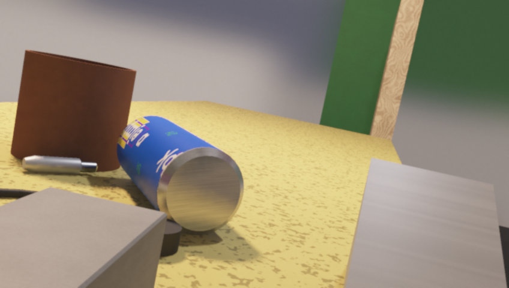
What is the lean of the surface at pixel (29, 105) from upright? ~0°
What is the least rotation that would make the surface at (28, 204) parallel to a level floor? ~0°
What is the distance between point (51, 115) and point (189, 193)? ~16 centimetres
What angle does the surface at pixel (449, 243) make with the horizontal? ~27°
